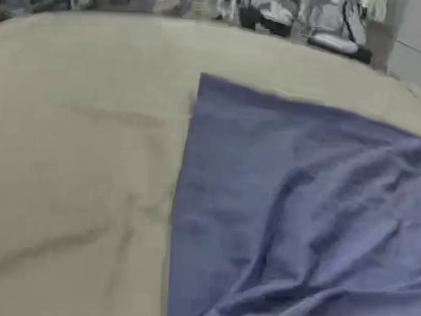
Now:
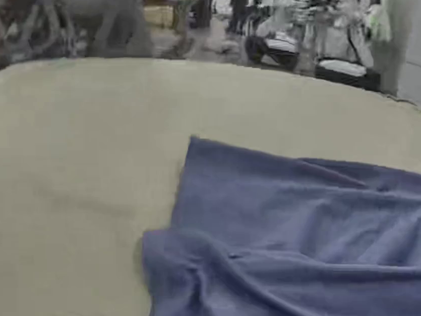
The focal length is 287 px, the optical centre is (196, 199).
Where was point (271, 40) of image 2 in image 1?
[265, 10]
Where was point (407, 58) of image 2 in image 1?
[399, 39]
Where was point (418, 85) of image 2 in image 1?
[407, 65]
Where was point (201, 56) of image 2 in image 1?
[198, 19]
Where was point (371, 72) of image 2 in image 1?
[363, 49]
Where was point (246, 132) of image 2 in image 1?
[245, 78]
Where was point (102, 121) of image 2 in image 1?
[119, 62]
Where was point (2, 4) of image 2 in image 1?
out of view
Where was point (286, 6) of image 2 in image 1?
out of view
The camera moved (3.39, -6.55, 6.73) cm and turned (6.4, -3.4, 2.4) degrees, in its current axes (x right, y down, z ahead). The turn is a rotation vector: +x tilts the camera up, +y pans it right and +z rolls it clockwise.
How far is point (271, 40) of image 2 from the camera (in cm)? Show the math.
In image 1: (265, 10)
Lens distortion: too large to triangulate
Depth by eye ≈ 330.4 cm
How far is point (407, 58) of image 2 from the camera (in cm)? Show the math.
In image 1: (399, 39)
Lens distortion: too large to triangulate
Depth by eye ≈ 231.2 cm
